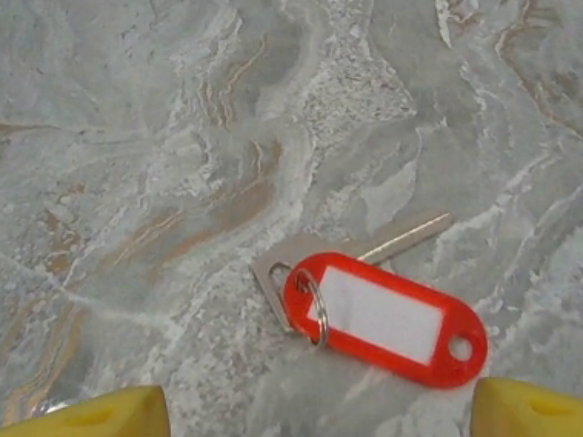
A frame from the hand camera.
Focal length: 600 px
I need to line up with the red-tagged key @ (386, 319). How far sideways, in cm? right by 1.6
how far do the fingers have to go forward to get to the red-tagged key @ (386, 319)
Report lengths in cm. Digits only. 4.4
